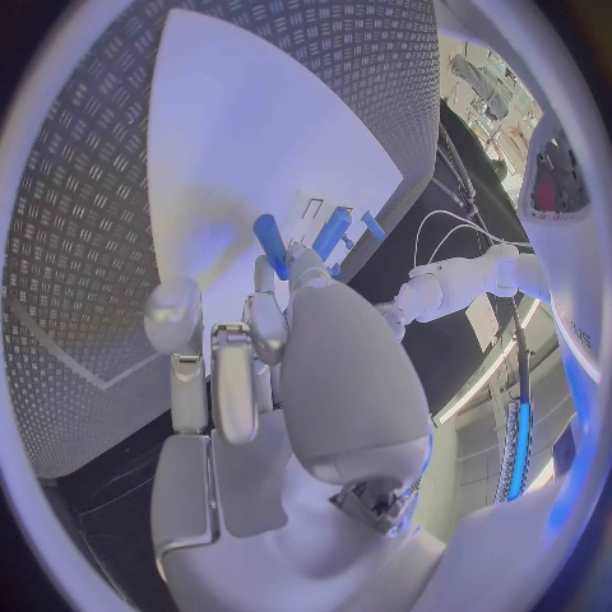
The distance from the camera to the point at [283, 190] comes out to 12.2 cm.
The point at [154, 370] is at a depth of 16.6 cm.
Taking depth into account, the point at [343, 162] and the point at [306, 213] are 5.8 cm apart.
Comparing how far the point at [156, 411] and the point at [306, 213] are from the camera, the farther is the point at [156, 411].
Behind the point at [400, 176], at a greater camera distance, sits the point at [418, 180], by 10.9 cm.
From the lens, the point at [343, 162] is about 14.0 cm away.
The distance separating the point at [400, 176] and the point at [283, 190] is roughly 28.3 cm.
